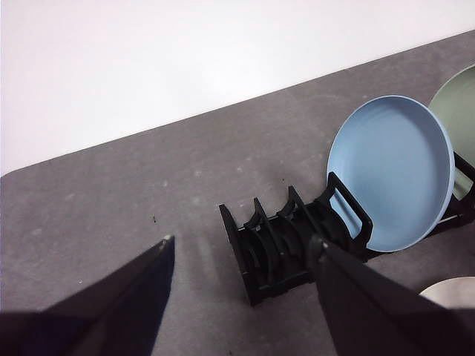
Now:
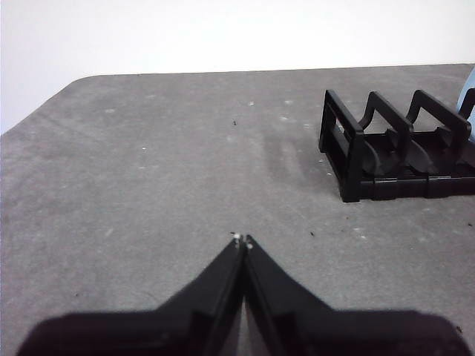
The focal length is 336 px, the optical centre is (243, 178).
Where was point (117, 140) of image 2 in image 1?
[54, 277]
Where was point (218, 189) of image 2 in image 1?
hidden
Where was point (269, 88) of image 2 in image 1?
[178, 154]
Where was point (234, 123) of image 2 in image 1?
[154, 220]
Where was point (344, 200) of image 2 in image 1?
[251, 304]
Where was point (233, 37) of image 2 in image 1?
[130, 104]
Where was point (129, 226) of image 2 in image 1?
out of view
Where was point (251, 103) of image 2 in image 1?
[165, 183]
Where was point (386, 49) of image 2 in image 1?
[275, 75]
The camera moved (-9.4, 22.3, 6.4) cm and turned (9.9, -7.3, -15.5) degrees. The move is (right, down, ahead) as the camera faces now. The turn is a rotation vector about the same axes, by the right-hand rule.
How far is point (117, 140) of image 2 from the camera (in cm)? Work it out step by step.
Same point in image 1: (54, 277)
Lens distortion: small
Without the rotation = (54, 277) rotated by (-9.9, 7.3, 15.5) degrees = (72, 285)
Disparity in y = 285 - 140 = 145 px
Pixels from centre = 285 - 178 = 107 px
Depth = (focal length * move down - pixels from centre * move ahead) / disparity = (336 * 22.3 - 107 * 6.4) / 145 = (7492.8 - 684.8) / 145 = 6808 / 145 = 47.0 cm
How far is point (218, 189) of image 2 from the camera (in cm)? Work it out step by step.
Same point in image 1: hidden, so can't triangulate
Estimated depth: about 36.8 cm
